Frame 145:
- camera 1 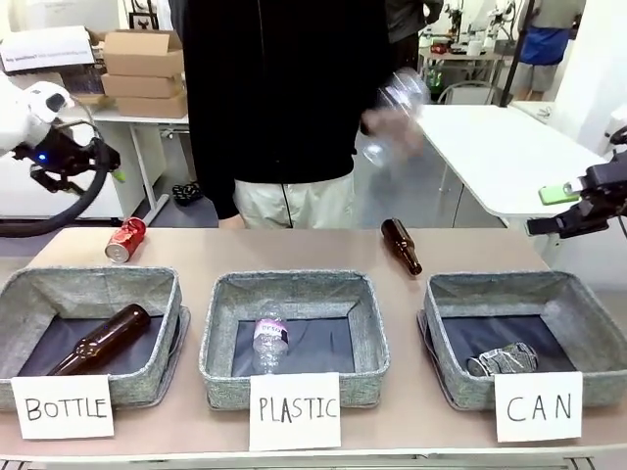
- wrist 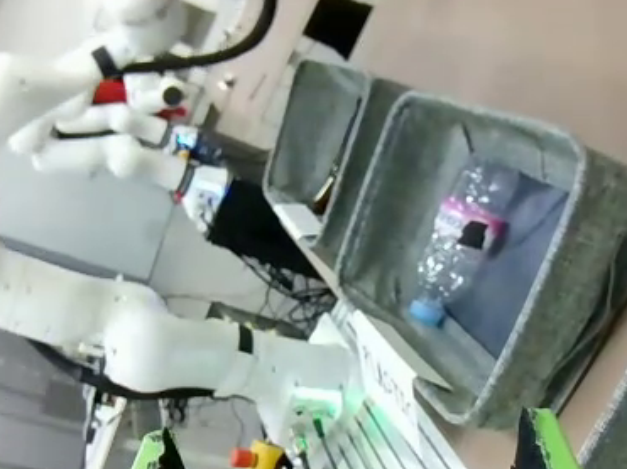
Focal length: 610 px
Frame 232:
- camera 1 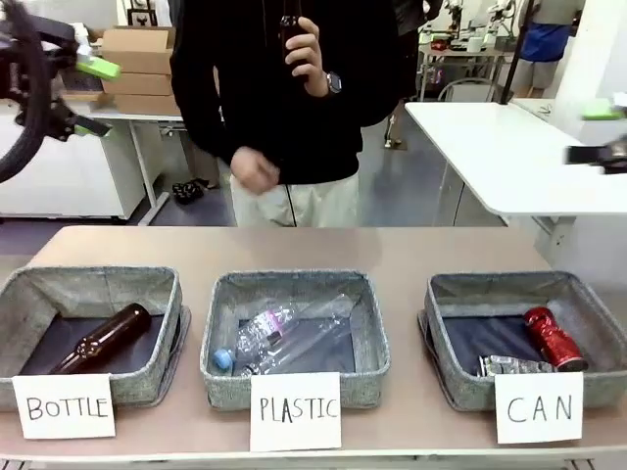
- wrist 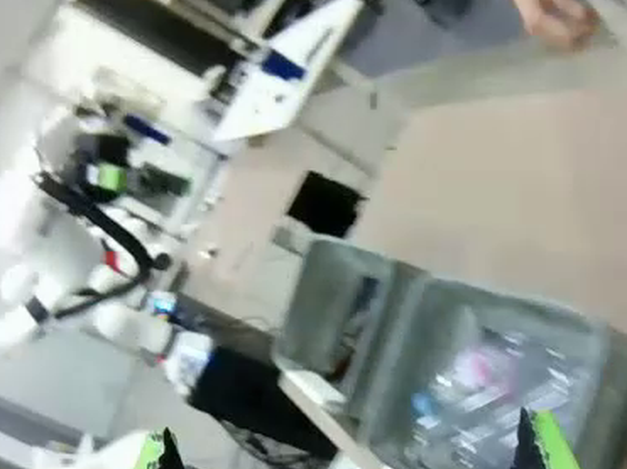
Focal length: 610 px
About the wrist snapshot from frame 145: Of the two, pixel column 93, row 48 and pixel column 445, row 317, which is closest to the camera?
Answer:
pixel column 445, row 317
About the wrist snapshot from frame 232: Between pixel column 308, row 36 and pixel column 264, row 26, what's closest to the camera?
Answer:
pixel column 308, row 36
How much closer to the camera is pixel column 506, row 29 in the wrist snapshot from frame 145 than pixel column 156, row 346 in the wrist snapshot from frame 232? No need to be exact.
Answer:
138 cm
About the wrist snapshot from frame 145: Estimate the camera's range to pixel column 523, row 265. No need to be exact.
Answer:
around 53 cm
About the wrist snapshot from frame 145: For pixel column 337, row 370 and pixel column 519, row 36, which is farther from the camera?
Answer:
pixel column 337, row 370
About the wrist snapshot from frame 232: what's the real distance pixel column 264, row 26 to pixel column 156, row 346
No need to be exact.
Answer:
around 383 cm
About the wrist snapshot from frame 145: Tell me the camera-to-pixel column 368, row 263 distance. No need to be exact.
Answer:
around 66 cm
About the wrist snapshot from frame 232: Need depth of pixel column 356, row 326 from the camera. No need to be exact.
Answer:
around 99 cm
